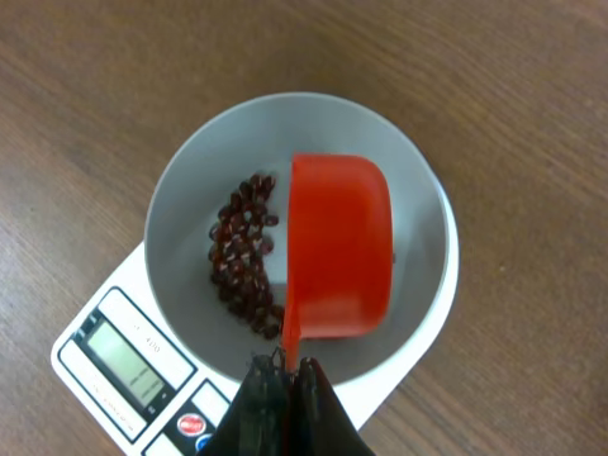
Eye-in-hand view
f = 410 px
is the spot at column 492, row 402 closer than 0.5 m to the camera
(A) Yes (B) No

(A) Yes

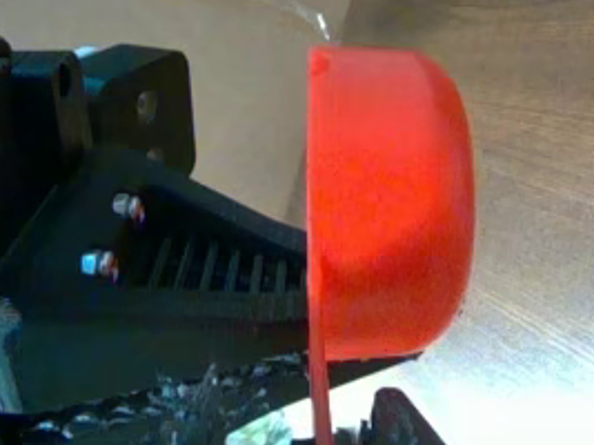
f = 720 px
is the spot at column 343, row 196 closer than 0.2 m to the camera
(A) Yes (B) No

(A) Yes

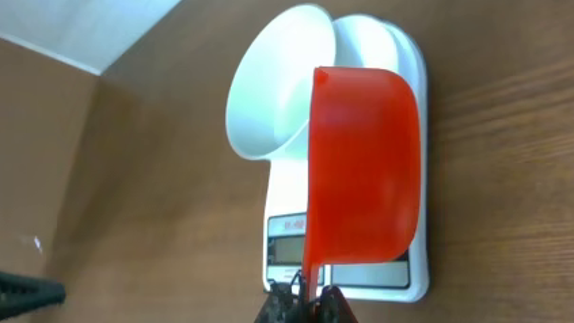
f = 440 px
is the spot at column 467, row 72 closer than 0.23 m to the camera
(A) No (B) Yes

(A) No

